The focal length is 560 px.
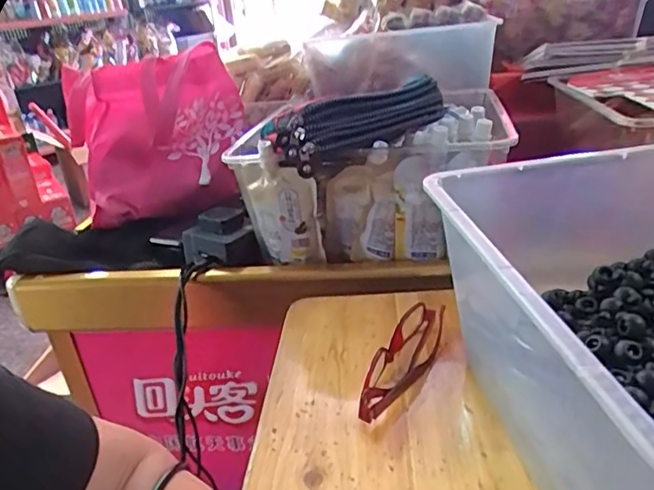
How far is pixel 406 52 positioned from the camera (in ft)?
2.689

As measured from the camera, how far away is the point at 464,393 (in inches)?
15.70

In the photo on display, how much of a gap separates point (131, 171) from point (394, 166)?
15.90 inches

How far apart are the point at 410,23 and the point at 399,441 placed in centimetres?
70.3

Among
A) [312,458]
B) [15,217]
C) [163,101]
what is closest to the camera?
[312,458]

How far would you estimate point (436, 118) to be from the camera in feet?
1.908

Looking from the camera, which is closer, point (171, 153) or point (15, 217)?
point (171, 153)

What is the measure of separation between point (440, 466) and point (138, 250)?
488 mm

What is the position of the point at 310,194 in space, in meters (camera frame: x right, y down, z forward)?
(-0.017, -0.052, 0.580)

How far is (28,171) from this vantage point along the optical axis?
216.9 cm

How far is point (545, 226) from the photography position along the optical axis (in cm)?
46.4

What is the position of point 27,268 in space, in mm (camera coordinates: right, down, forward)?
(-351, 28, 663)

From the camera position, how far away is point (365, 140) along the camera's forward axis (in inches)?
21.38

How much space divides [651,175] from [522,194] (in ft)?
0.297

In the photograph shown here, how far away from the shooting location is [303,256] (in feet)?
2.012

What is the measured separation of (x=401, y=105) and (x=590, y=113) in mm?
252

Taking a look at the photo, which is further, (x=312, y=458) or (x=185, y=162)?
(x=185, y=162)

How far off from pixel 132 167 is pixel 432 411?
0.562 meters

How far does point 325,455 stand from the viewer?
360 millimetres

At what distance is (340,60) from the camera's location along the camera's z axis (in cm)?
82.2

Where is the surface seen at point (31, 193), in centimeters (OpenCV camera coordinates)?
(-112.0, -19.5, 214.8)

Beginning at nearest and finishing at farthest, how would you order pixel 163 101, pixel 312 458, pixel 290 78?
pixel 312 458
pixel 163 101
pixel 290 78

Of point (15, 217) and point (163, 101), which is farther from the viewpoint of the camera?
point (15, 217)
